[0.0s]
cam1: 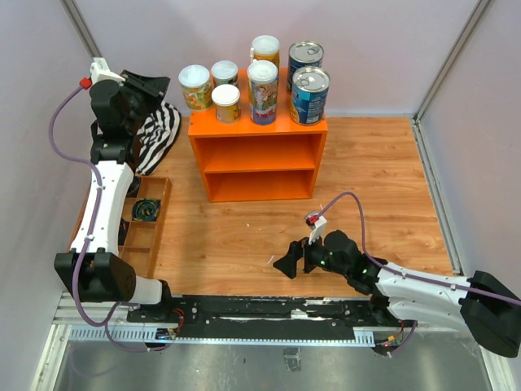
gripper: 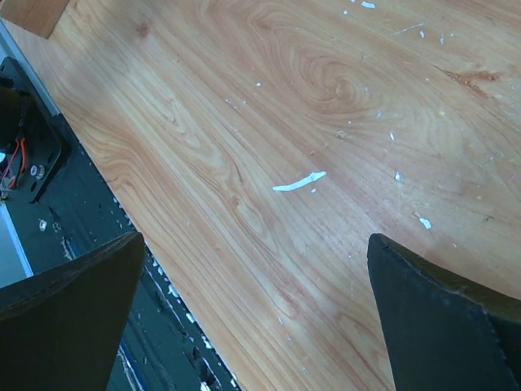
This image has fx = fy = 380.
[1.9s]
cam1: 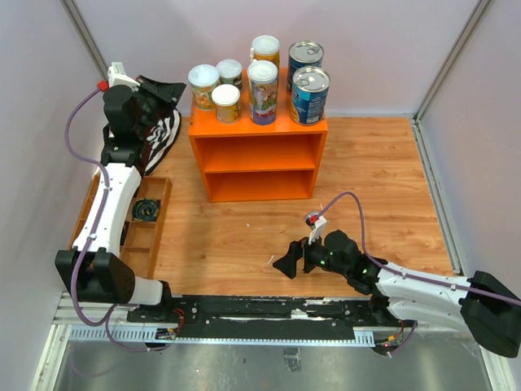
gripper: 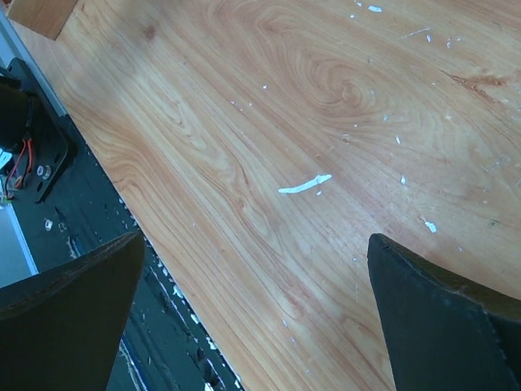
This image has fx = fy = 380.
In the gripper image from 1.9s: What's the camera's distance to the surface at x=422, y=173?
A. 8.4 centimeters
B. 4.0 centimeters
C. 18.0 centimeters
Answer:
C
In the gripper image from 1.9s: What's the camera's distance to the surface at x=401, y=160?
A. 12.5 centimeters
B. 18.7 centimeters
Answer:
B
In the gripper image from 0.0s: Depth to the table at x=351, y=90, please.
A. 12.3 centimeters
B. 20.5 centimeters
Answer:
B
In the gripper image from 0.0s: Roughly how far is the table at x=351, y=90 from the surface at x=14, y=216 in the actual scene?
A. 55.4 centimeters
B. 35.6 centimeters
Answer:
B
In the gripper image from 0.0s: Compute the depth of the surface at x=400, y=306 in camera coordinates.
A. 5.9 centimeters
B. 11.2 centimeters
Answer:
B
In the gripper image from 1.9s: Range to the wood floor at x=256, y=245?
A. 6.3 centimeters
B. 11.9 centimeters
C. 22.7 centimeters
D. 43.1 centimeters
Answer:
C
